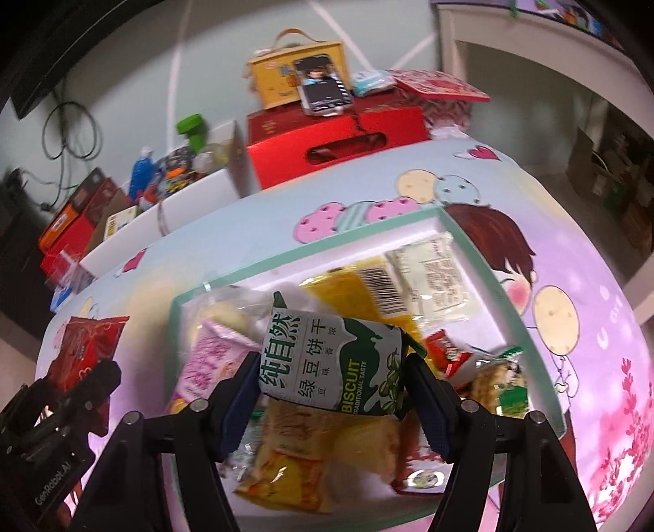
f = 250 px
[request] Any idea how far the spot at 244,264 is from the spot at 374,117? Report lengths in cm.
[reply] Around 34 cm.
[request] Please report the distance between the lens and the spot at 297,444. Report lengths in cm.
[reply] Around 13 cm.
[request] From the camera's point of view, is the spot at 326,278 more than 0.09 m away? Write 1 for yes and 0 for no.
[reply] 1
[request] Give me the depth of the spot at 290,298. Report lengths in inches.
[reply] Around 9 in.
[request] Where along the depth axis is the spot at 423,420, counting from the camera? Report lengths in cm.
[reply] Around 9 cm.
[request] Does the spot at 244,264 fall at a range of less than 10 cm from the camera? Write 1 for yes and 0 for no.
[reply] 0
